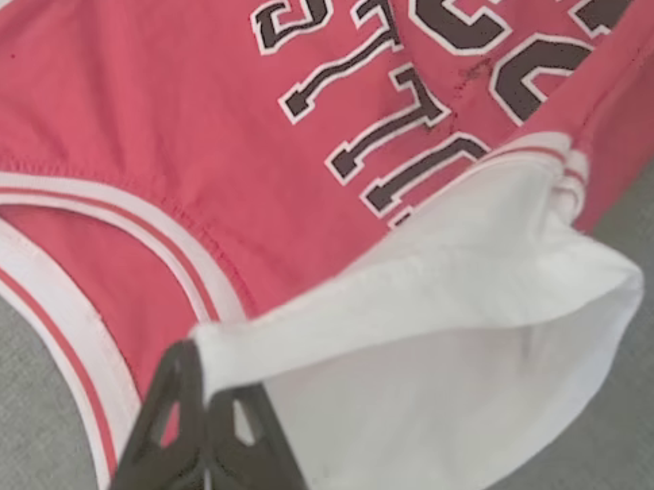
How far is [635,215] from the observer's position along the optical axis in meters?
0.28

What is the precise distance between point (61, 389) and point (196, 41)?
0.483 feet

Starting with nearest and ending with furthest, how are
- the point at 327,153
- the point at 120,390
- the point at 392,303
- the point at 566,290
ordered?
1. the point at 392,303
2. the point at 566,290
3. the point at 120,390
4. the point at 327,153

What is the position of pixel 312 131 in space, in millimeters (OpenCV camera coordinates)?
(-6, -43, 259)

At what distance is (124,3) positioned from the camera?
0.27 metres

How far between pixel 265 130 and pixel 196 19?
0.06 m

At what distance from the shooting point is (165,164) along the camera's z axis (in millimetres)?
248

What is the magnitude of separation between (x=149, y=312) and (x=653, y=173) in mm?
204

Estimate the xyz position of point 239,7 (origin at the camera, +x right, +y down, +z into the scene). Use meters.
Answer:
(-0.036, -0.097, 0.275)

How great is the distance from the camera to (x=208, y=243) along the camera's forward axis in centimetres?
24.0

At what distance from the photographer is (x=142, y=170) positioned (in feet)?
0.81

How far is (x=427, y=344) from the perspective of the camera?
0.14 meters

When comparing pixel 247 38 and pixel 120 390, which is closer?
pixel 120 390

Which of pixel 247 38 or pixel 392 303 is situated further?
pixel 247 38

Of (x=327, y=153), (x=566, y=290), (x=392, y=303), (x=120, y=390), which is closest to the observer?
(x=392, y=303)

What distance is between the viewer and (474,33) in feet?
0.94

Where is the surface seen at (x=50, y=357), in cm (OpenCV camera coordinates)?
(-9.7, 3.9, 22.0)

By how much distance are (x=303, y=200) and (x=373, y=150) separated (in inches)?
1.28

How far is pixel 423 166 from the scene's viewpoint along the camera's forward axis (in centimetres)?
26.3

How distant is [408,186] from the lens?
0.850 feet

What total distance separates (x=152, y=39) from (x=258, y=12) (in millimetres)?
44
